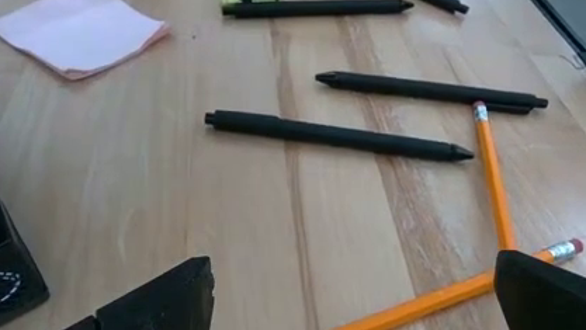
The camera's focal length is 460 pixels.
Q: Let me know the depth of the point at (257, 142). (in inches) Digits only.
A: 9.3
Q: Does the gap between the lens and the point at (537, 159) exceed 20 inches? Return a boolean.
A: False
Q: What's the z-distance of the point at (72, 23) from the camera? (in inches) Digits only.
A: 11.4
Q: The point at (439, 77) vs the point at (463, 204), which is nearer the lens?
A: point at (463, 204)
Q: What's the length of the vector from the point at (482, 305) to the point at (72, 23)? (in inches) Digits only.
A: 11.0
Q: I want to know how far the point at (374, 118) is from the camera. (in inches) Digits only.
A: 10.2
